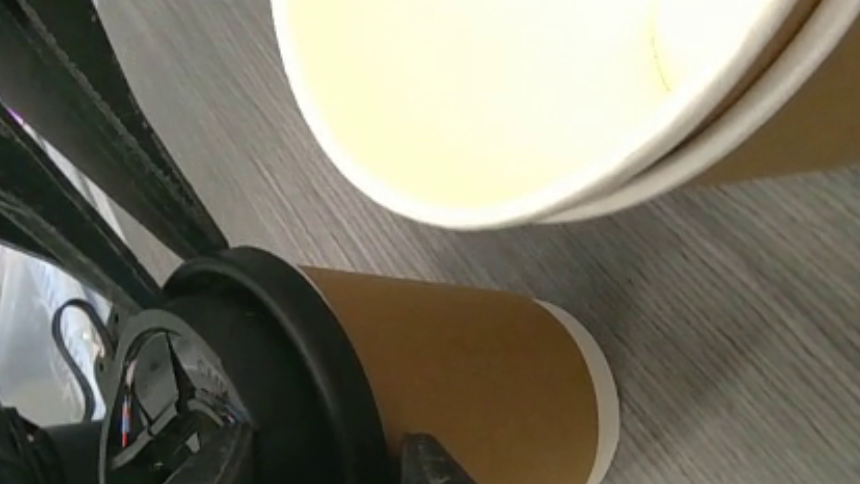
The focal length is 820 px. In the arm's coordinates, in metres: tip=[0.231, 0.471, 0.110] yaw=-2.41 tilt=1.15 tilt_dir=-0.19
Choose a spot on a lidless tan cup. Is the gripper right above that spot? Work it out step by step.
Lidless tan cup: pixel (493, 372)
Where the gripper would land: (475, 436)
Offset right in the picture ≈ 0.002 m
Offset up in the picture ≈ 0.013 m
Picture right, in the arm's axes = (cos(yaw), sin(yaw)) = (cos(-2.41), sin(-2.41)) = (-0.744, -0.668)
Picture up, in the arm's axes = (-sin(yaw), cos(yaw)) = (0.668, -0.744)
Move = offset right × picture right + offset up × picture up = 0.002 × (-0.744, -0.668) + 0.013 × (0.668, -0.744) = (0.007, -0.011) m
Target = tip + move = (0.231, 0.471) + (0.007, -0.011) = (0.238, 0.460) m
Distance to move = √(0.007² + (-0.011)²) = 0.013 m
Lined up (within 0.02 m)? 0.013 < 0.02, so yes
